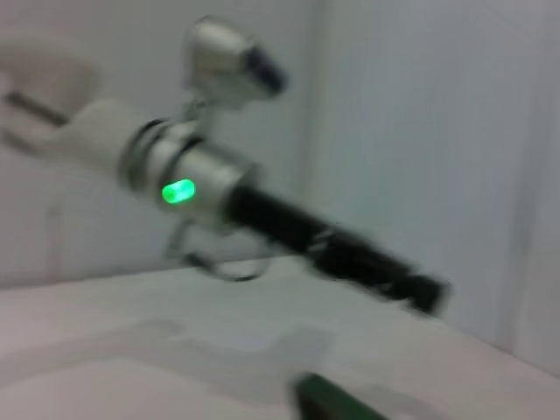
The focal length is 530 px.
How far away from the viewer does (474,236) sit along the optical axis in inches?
21.60

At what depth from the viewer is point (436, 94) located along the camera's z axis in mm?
594

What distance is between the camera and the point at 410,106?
2.066 feet

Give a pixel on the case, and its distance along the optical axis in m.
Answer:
[337, 405], 0.299 m

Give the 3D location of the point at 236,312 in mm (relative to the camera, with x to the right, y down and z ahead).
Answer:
(-54, 110, 578)

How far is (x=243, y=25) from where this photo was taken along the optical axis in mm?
731

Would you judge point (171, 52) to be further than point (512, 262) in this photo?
Yes

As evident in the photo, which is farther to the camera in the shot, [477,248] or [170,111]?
[170,111]

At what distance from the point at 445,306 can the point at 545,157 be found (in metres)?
0.20

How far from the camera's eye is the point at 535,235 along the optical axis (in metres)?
0.49

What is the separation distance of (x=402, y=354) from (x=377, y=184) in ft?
0.82

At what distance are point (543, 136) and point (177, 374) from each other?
0.38 meters

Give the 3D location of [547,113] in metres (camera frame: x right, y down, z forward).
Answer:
(0.231, -0.087, 0.474)

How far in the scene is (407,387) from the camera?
45.0 centimetres

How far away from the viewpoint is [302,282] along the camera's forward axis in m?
0.68

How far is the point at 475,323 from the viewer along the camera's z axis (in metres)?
0.55

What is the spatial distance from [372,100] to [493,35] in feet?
0.64
